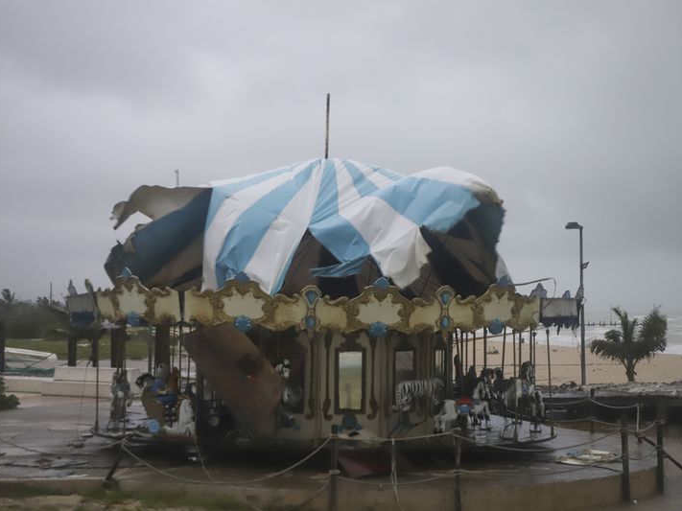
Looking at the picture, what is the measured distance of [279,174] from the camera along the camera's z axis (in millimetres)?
16479

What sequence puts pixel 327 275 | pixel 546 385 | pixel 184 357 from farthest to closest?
pixel 184 357 → pixel 546 385 → pixel 327 275

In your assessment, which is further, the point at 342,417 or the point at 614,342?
the point at 614,342

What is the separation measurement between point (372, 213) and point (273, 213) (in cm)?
193

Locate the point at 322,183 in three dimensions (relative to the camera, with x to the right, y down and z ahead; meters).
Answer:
(-0.40, -1.57, 15.87)

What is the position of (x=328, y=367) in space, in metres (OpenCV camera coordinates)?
(-0.24, 2.15, 13.89)

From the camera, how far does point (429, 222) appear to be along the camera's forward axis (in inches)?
520

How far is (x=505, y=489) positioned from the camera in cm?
1136

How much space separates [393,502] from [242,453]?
12.5ft

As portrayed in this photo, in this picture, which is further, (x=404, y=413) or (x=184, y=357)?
(x=184, y=357)

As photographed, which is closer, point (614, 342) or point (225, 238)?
point (225, 238)

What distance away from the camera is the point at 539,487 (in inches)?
455

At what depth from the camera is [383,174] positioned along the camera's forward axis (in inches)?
664

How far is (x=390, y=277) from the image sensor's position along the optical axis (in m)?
12.4

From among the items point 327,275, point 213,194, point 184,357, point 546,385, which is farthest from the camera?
point 184,357

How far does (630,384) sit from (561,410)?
7687 millimetres

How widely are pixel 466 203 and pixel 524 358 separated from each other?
56.0 meters

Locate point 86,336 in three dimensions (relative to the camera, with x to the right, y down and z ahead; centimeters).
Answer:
(-1191, 382, 3409)

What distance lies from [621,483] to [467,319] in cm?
383

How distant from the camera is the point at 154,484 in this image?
1128 cm

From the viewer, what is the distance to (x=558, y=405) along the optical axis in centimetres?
2239

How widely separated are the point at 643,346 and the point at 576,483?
73.3 feet

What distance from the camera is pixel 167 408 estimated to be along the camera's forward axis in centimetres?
1363
